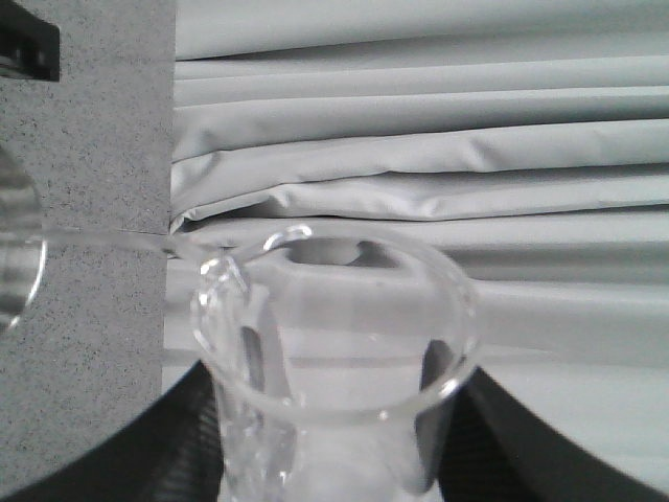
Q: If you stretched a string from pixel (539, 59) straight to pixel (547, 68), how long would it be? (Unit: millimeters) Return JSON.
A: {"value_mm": 35}
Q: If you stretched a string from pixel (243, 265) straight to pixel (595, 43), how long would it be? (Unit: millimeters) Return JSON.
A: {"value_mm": 593}
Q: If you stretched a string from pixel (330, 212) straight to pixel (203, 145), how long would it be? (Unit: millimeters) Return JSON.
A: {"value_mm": 179}
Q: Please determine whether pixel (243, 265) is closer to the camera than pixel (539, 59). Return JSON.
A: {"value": true}
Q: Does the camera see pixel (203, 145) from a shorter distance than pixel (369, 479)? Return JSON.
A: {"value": false}
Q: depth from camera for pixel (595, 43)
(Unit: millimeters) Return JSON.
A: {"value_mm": 567}
